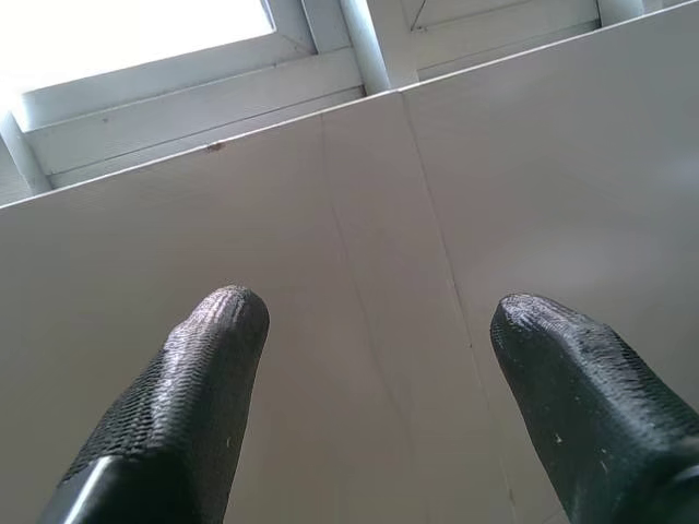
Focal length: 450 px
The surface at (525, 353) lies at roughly 0.085 metres from the camera.
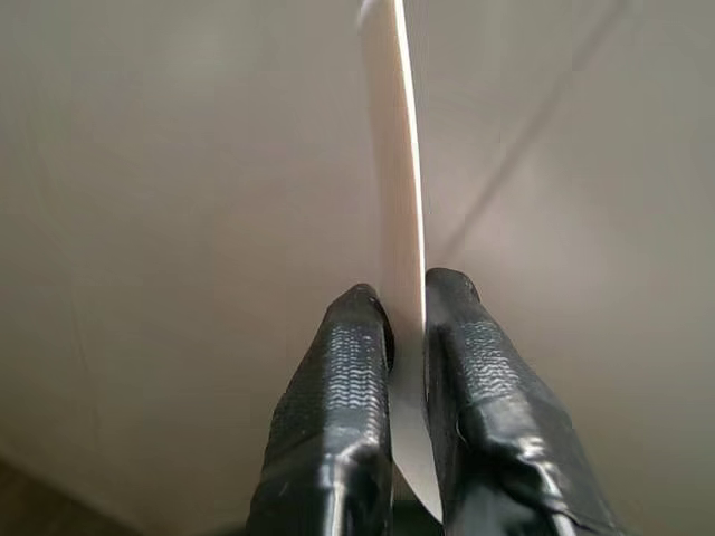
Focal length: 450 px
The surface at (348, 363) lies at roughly 0.065 metres from the camera.
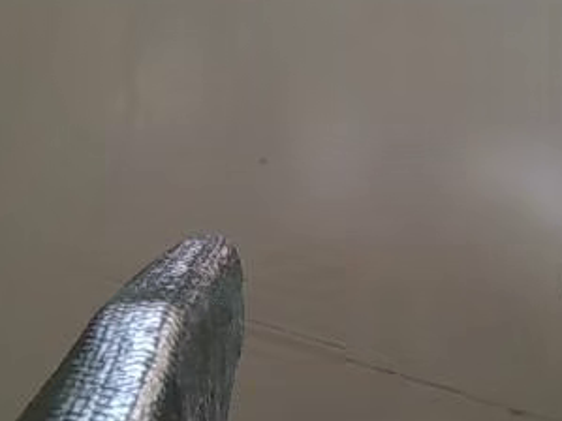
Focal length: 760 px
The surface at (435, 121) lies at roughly 0.303 metres from the camera.
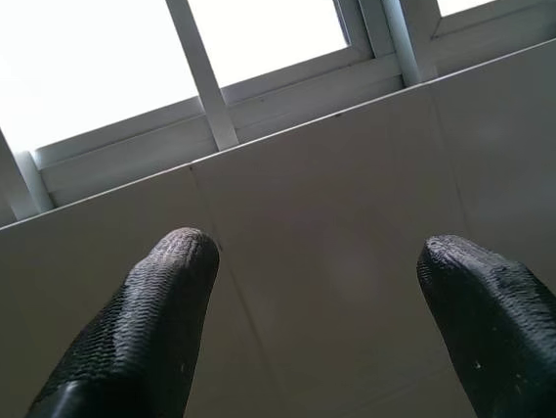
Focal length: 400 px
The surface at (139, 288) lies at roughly 0.072 metres from the camera.
